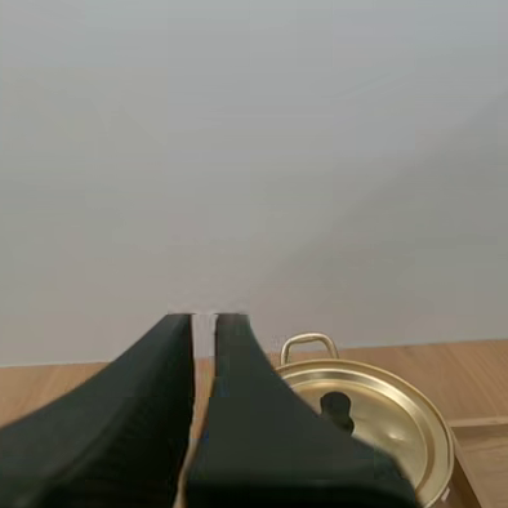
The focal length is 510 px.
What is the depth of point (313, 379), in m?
0.439
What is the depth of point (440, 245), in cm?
55.1
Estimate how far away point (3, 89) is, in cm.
47.2
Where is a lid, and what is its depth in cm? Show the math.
Position in the image: (366, 399)
Opposite edges: (296, 336), (450, 476)
Apparent size = √((450 − 296)² + (476 − 336)²) = 208 px
Physical size ≈ 16.9 cm
Distance = focal length × physical size ÷ apparent size = 510 × 16.9 ÷ 208 = 41.4 cm
